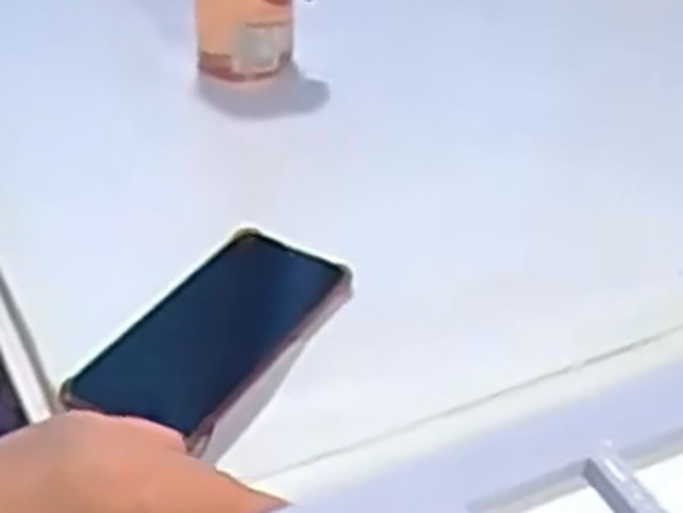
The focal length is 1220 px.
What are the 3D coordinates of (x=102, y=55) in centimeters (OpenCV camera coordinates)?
(-19.5, -16.4, 99.7)

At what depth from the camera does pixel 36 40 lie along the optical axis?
106.9cm

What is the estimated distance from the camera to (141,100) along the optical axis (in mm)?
960

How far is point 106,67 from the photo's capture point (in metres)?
0.993

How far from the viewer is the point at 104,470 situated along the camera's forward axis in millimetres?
398

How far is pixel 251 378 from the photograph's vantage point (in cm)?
66.8

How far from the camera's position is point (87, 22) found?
1024 mm

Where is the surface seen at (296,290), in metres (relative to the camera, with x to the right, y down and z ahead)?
(-0.025, 0.019, 0.704)

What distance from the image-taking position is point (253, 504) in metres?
0.429

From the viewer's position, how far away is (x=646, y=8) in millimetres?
1156

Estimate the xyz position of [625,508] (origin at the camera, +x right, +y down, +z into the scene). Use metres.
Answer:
(0.101, 0.089, 0.440)

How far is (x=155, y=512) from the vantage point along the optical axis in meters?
0.393
